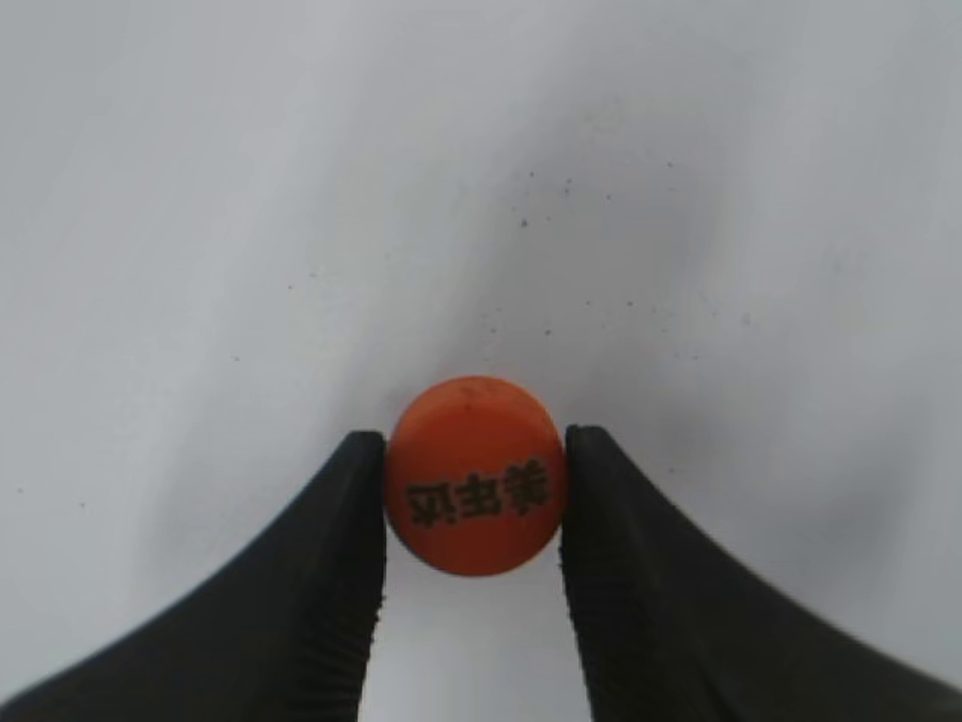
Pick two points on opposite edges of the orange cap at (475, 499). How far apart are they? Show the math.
Actual size ≈ 3.0 cm
Opposite edges: (475, 376), (475, 576)
Apparent size = 576 - 376 = 200 px
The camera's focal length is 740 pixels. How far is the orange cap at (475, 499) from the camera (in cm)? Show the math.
Depth = focal length × actual size / apparent size = 740 × 3.0 / 200 = 11.1 cm
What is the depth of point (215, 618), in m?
0.07
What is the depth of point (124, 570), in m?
0.14
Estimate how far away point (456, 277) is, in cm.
14.2
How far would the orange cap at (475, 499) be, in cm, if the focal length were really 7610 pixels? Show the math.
Depth = focal length × actual size / apparent size = 7610 × 3.0 / 200 = 114.2 cm
